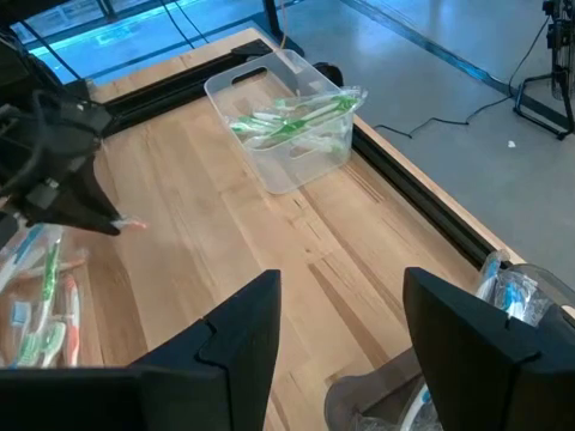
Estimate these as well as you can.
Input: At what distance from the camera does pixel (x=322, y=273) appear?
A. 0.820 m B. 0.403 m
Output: B.
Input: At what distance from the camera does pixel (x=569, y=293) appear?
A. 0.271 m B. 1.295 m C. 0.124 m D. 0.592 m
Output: A.
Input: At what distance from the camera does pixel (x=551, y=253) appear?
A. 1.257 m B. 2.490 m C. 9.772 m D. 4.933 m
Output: A.
